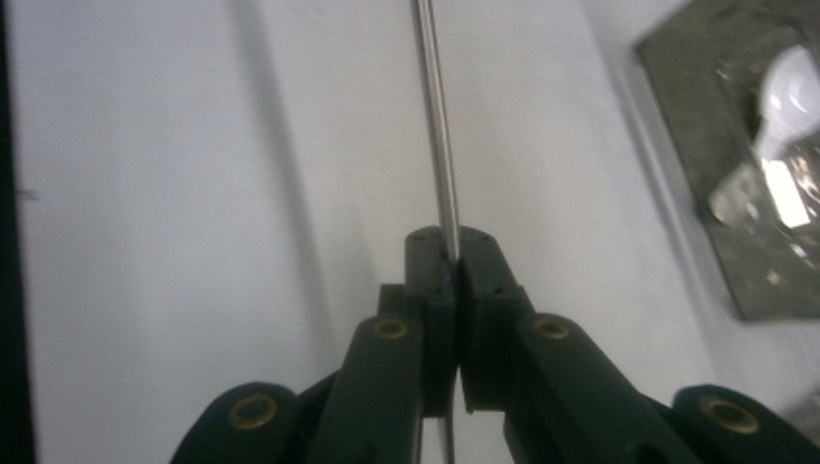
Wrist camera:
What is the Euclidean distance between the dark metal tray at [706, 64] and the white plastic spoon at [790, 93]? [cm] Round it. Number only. 4
